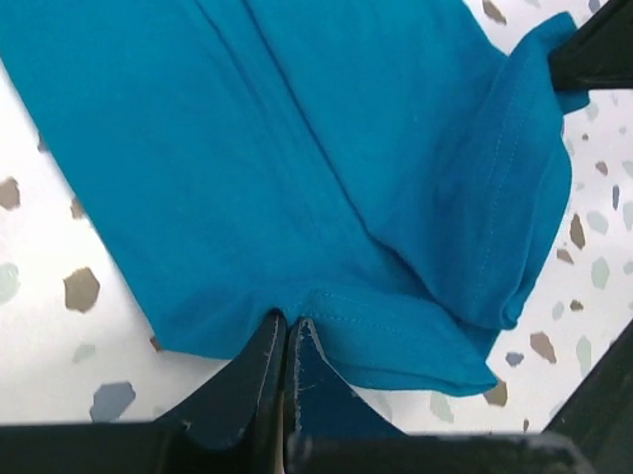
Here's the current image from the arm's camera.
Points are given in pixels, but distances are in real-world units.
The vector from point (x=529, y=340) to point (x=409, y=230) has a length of 9.6 cm.
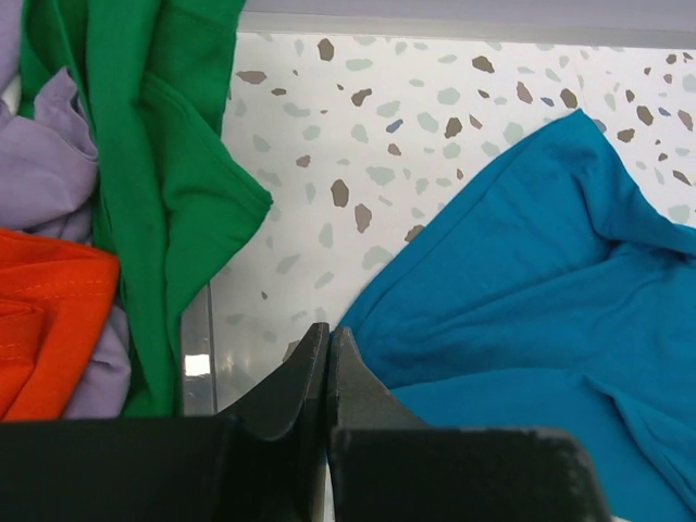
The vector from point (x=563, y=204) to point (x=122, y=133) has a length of 28.9 cm.
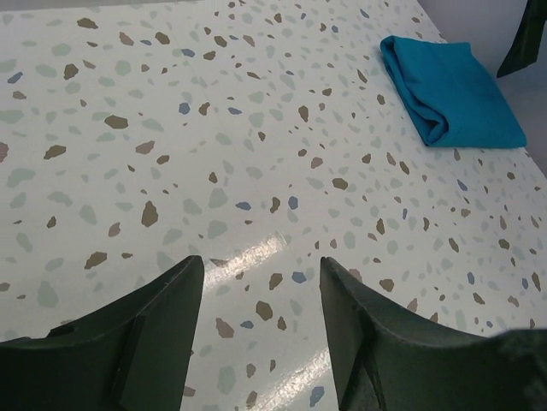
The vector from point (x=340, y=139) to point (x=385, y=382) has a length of 38.9 cm.
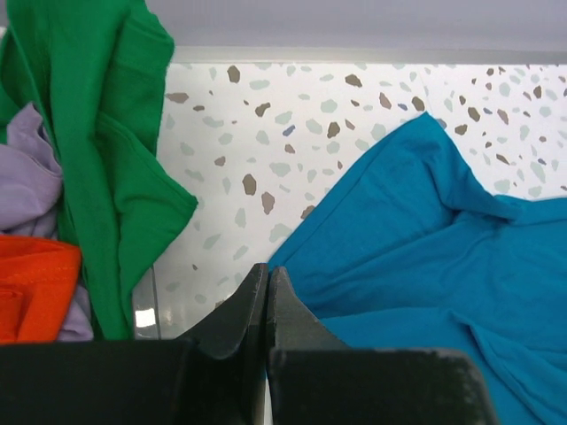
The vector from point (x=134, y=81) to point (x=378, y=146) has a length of 24.1 cm.
